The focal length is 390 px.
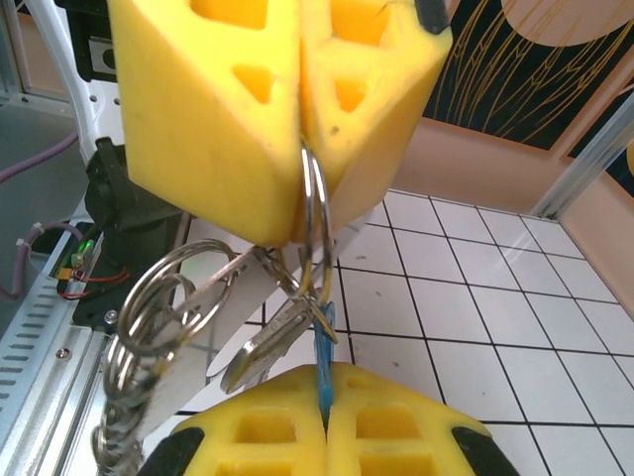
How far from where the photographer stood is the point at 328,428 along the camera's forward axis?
0.214ft

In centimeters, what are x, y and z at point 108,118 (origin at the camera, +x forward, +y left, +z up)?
(33.4, 17.9, 10.6)

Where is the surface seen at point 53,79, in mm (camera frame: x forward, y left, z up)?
(602, 408, 252)

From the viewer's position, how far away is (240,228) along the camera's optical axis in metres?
0.06

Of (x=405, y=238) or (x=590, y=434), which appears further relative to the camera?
(x=405, y=238)

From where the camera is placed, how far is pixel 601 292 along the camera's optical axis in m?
0.66

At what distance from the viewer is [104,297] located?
38.9 cm

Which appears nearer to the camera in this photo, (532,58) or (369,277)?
(369,277)

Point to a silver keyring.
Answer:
(315, 213)

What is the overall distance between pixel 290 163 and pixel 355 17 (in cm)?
3.2

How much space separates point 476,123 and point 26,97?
74.1cm

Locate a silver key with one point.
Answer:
(269, 349)

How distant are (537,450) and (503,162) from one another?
536 millimetres

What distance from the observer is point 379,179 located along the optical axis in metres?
0.07

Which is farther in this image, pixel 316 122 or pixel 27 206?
pixel 27 206

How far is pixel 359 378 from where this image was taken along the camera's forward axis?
0.08m

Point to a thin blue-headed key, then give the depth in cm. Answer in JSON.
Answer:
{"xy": [323, 372], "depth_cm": 7.9}

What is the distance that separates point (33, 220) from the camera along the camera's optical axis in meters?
0.44

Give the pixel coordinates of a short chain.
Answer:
(114, 441)

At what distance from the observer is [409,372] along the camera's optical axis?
1.440 ft

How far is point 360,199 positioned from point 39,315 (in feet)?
1.35
